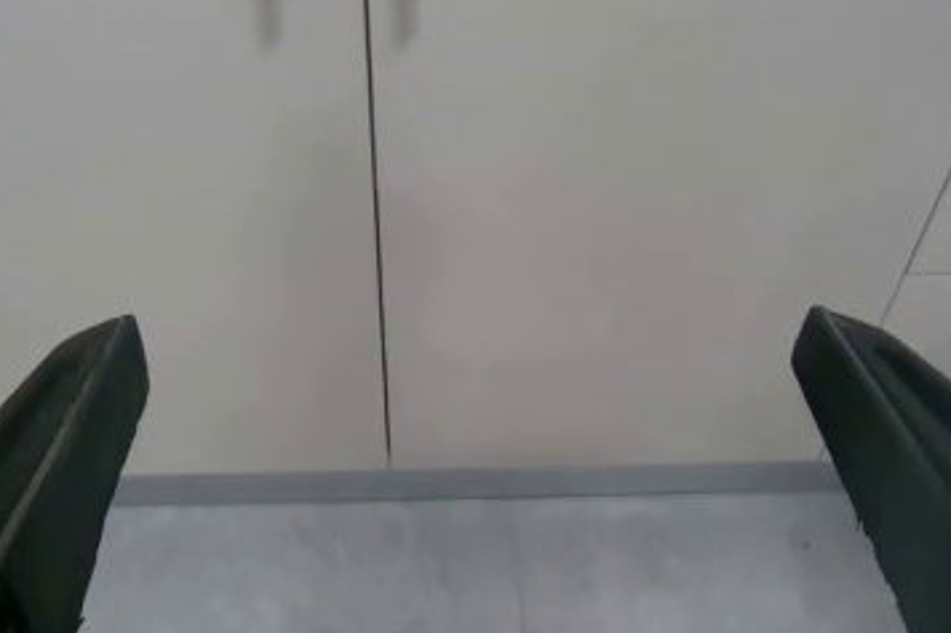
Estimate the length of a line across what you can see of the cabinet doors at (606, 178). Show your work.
Physical size: about 42.7 cm
Edges: (380, 178), (946, 178)
Apparent size = 946 - 380 = 566 px
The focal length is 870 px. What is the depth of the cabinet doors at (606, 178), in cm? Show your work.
Depth = focal length * physical size / apparent size = 870 * 42.7 / 566 = 65.6 cm
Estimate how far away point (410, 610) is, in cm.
89.0
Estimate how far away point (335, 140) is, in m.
0.605
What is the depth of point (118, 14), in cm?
53.8
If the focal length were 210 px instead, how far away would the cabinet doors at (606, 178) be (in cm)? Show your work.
Depth = focal length * physical size / apparent size = 210 * 42.7 / 566 = 15.8 cm
